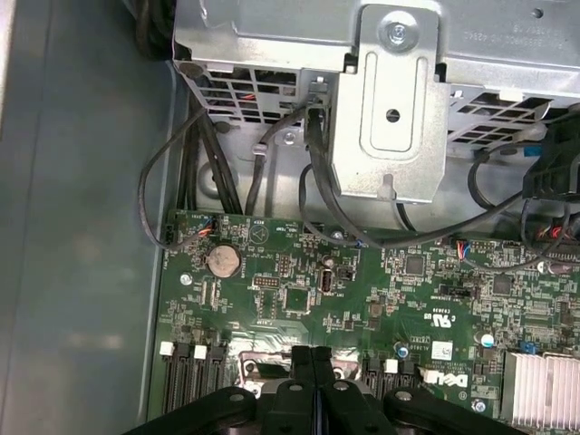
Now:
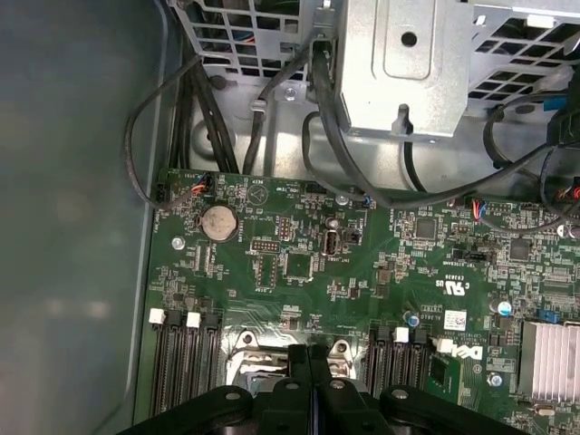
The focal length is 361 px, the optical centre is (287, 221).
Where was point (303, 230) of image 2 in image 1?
[301, 267]
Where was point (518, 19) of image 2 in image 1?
[492, 93]
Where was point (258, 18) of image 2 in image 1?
[259, 86]
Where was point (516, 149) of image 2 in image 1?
[500, 189]
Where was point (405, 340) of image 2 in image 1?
[395, 371]
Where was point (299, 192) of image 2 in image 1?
[297, 232]
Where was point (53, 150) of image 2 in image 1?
[81, 222]
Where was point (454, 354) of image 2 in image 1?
[441, 382]
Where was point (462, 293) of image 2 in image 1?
[449, 325]
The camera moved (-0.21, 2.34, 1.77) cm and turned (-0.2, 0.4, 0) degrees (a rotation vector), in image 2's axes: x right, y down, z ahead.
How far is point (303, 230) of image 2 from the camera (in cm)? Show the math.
In image 1: (301, 267)
Lens distortion: small
Corrected for the turn = (301, 267) rotated by (0.2, -0.4, 0) degrees = (298, 266)
Shift in y = 266 - 230 = 36 px
Pixels from centre = 266 - 221 = 45 px
Depth = (focal length * move down - pixels from centre * move ahead) / shift = (361 * 2.34 - 45 * 1.77) / 36 = (844.74 - 79.65) / 36 = 765.09 / 36 = 21.3 cm
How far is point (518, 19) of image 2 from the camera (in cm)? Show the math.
In image 1: (492, 93)
Lens distortion: small
Corrected for the turn = (492, 93) rotated by (0.2, -0.4, 0) degrees = (489, 92)
Shift in y = 92 - 19 = 73 px
Pixels from centre = 92 - 221 = -129 px
Depth = (focal length * move down - pixels from centre * move ahead) / shift = (361 * 2.34 - (-129) * 1.77) / 73 = (844.74 - (-228.33)) / 73 = 1073.07 / 73 = 14.7 cm
